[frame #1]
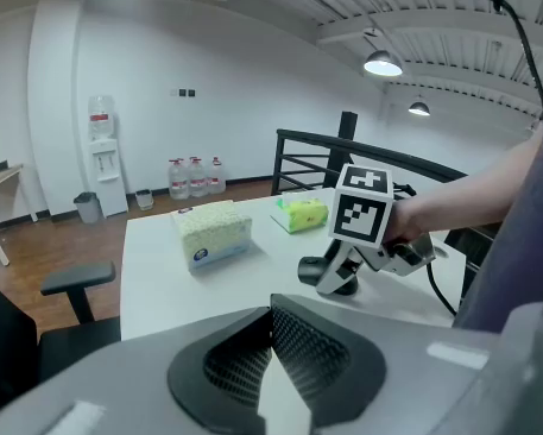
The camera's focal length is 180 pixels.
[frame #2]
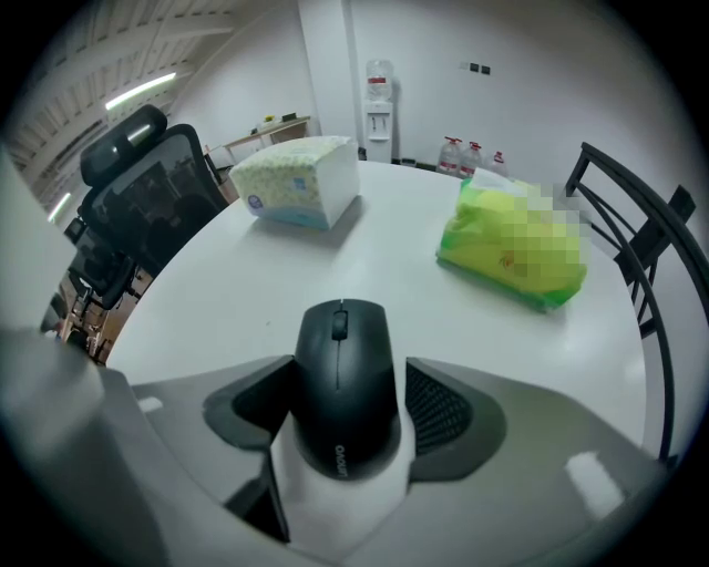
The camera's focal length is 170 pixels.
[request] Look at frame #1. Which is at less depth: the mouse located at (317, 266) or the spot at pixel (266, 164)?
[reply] mouse located at (317, 266)
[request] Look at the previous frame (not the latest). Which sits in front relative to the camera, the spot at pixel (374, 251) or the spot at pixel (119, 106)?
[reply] spot at pixel (374, 251)
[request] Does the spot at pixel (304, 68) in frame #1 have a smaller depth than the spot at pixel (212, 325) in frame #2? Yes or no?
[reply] no
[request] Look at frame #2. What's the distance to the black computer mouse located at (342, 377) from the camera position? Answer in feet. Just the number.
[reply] 0.3
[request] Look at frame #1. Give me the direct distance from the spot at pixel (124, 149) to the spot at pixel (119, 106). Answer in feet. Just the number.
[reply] 1.7
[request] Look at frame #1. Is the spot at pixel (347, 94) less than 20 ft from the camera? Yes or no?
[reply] yes
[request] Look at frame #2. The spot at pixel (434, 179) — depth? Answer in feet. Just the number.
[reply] 0.8
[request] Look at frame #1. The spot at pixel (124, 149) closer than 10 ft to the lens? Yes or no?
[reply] yes
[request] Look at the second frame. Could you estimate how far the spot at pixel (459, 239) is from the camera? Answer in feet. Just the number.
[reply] 0.4
